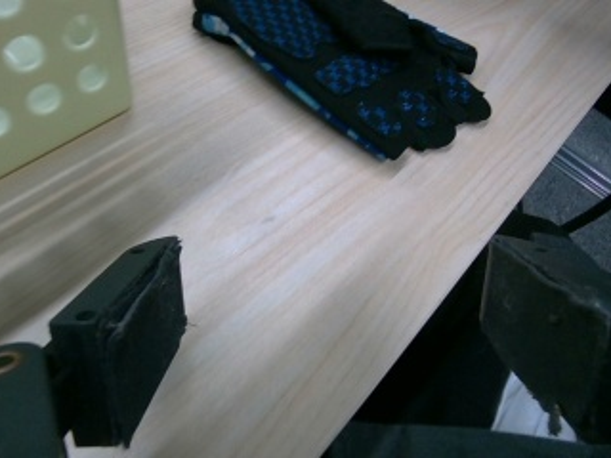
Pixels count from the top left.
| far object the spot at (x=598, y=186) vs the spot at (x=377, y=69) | spot at (x=598, y=186) |
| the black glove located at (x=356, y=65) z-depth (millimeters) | 170 |
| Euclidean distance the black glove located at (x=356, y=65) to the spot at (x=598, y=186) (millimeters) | 1159 |
